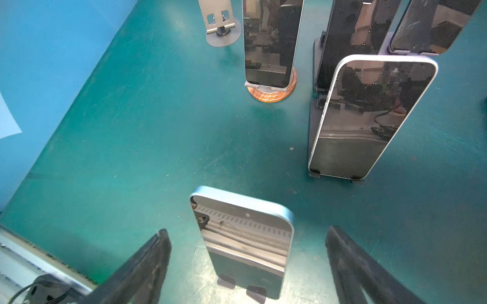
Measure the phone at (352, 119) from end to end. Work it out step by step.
Physical size ≈ 14.5 cm
Edges: (316, 173), (396, 56)
Apparent size = √((396 - 316)² + (173 - 56)²) = 142 px
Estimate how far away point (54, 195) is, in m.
0.313
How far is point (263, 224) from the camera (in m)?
0.107
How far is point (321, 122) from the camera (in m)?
0.181
